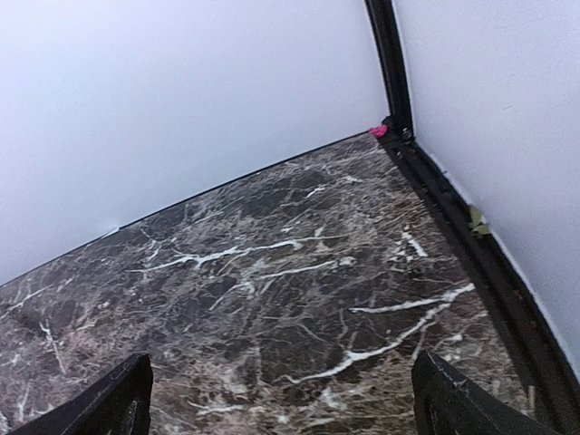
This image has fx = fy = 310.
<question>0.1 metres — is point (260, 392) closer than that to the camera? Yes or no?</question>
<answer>No</answer>
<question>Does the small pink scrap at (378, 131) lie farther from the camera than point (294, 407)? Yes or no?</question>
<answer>Yes</answer>
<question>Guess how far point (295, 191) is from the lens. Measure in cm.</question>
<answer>42.3</answer>
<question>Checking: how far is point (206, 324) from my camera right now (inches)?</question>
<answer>12.5</answer>
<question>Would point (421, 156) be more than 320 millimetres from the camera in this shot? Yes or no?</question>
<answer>Yes</answer>
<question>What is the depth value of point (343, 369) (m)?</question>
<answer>0.238</answer>
